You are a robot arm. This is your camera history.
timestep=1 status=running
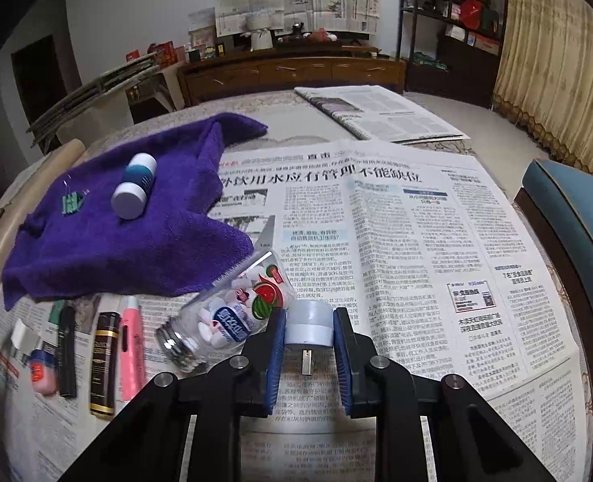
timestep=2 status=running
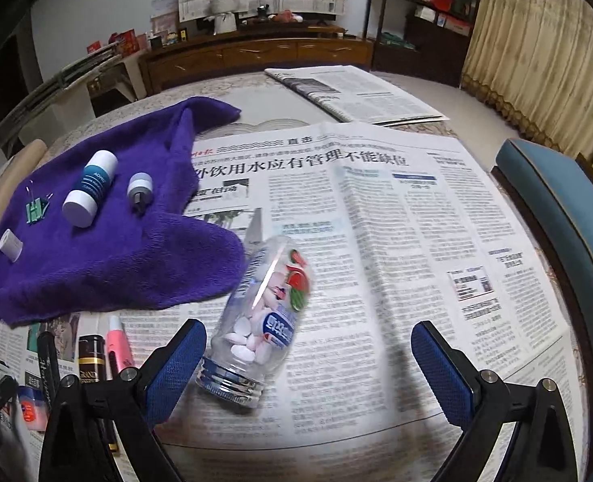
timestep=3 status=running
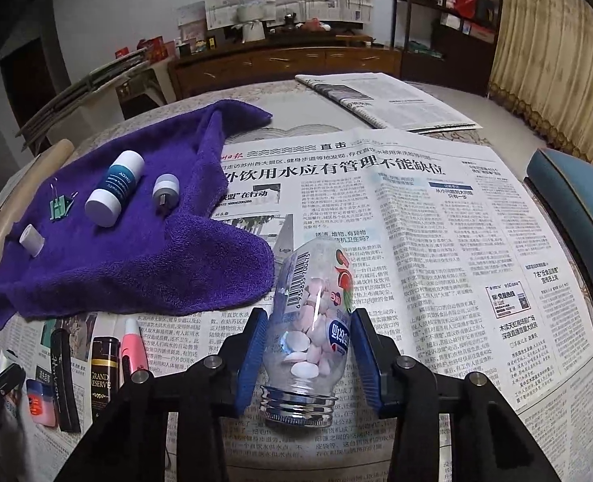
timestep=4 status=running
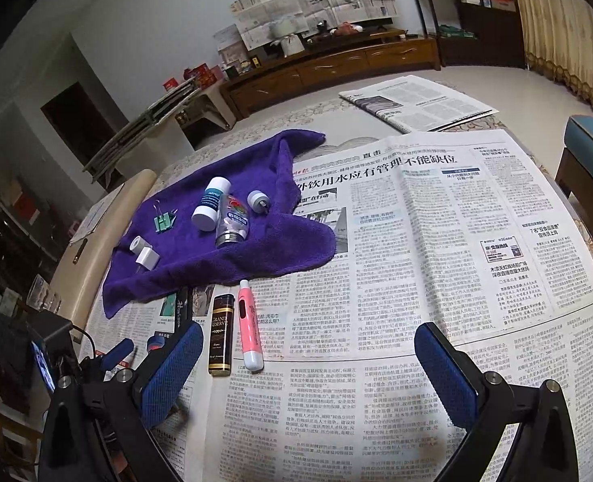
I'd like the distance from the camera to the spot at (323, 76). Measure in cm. 168.1
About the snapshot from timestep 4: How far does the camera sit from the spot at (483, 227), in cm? 17.9
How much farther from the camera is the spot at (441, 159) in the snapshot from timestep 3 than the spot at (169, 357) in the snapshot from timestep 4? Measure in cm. 13.6
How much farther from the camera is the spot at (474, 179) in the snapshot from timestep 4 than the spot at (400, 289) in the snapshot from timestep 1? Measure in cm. 6.6
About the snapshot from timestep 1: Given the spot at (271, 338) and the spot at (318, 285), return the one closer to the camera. spot at (271, 338)
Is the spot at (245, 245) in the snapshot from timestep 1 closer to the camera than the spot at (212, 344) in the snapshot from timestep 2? No.
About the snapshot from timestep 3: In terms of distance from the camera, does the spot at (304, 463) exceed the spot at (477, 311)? No.
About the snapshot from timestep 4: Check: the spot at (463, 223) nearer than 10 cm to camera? No.
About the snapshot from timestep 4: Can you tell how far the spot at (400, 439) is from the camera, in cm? 11.4
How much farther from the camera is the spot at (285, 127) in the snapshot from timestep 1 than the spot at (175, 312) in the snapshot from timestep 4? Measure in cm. 5.8
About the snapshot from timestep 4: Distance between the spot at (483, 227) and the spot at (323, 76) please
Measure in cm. 199.0
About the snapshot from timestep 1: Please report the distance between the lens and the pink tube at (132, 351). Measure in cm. 11.9
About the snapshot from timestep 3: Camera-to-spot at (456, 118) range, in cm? 27.7
